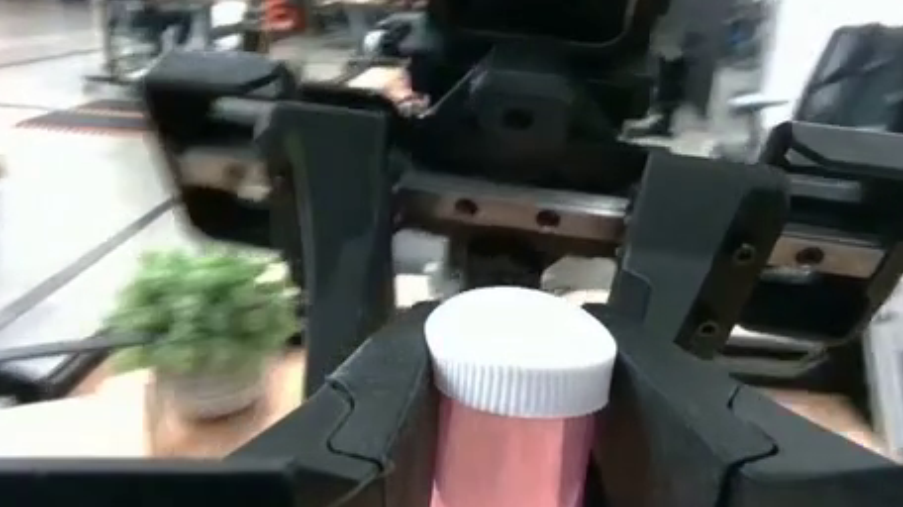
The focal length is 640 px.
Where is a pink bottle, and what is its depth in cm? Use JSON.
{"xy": [523, 353], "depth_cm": 8.1}
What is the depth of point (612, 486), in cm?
8.6
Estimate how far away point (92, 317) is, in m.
2.23
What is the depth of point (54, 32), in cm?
500.5
